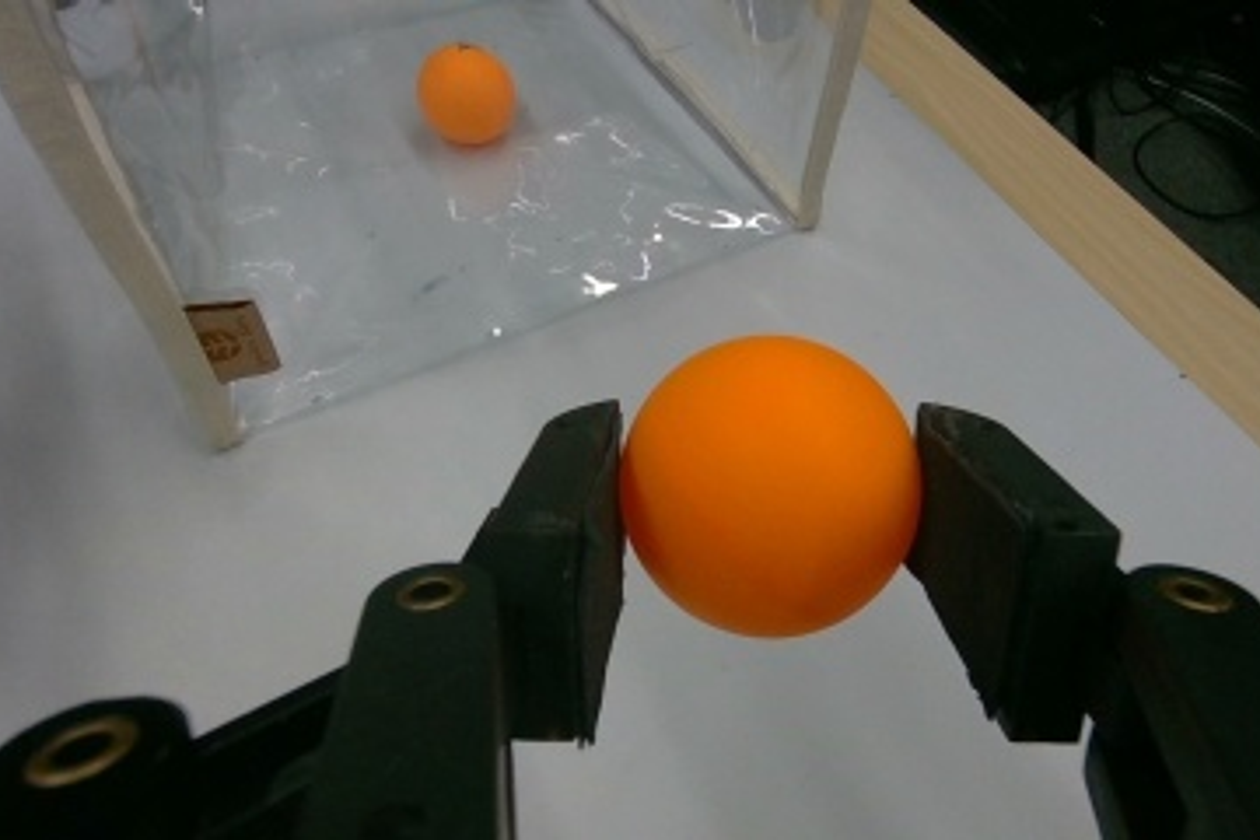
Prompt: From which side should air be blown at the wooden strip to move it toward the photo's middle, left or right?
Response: Right

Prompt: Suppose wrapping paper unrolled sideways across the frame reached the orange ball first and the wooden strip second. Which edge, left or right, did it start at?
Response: Left

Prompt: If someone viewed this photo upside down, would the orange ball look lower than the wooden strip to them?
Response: No

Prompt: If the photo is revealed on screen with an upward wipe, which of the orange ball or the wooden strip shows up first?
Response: The orange ball

